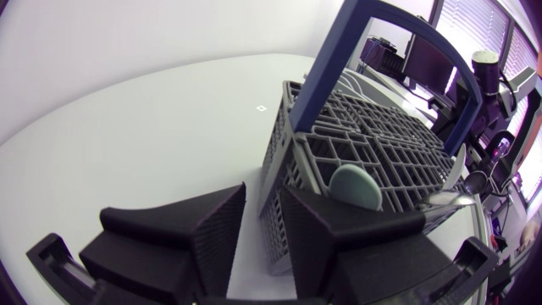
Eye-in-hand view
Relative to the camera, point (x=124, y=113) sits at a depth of 26.5cm.
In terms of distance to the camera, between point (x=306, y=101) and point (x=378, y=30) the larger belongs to point (x=378, y=30).
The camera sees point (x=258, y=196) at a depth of 21.3cm.
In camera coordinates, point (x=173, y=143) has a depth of 24.3cm.
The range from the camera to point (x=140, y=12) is 28.6cm.
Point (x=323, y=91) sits 10.0cm from the camera.
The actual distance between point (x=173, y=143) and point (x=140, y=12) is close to 31.8cm.
